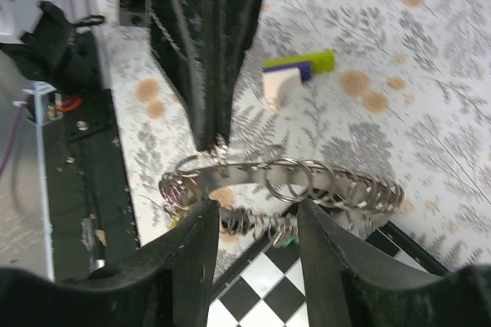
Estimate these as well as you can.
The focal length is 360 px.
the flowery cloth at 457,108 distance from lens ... 444 mm
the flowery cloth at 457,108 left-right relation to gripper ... Right
